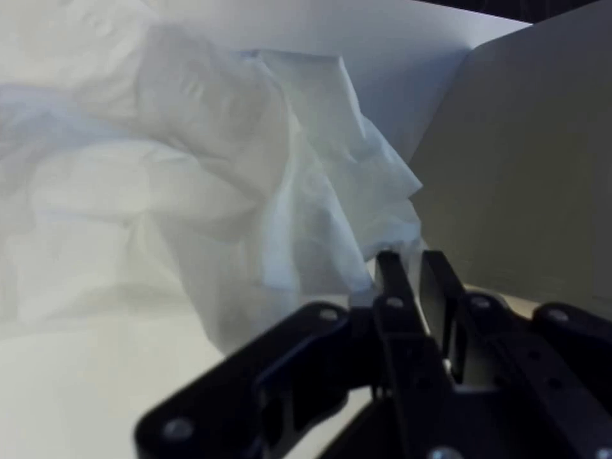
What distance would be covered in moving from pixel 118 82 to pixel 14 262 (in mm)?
79

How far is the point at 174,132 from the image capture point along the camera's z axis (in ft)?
0.633

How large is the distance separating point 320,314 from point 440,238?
0.106m

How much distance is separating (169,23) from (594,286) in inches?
7.30

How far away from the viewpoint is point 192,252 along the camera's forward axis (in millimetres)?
186

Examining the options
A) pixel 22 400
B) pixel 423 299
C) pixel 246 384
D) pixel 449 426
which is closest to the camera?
pixel 449 426

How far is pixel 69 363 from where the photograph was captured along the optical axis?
0.602 ft

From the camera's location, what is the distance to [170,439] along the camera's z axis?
8.2 centimetres

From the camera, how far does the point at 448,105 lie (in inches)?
10.12

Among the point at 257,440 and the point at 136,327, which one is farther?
the point at 136,327

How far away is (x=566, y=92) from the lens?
0.632ft

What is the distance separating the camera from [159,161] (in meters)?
0.191

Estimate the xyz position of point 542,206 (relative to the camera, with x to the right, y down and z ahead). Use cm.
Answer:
(8.8, -0.9, 17.1)

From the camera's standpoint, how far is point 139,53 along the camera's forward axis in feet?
0.627

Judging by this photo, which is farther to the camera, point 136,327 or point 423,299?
point 136,327

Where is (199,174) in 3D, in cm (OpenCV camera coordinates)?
(-4.3, -2.2, 18.9)

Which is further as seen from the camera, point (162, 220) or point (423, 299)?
point (162, 220)

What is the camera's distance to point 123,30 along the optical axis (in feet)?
0.616

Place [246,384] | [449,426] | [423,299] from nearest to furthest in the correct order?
[449,426] → [246,384] → [423,299]

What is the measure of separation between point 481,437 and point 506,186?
0.136m

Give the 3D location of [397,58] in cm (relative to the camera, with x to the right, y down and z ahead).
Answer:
(4.8, -8.9, 24.3)

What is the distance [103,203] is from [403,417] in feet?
0.504

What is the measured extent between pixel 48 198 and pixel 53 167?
0.039ft
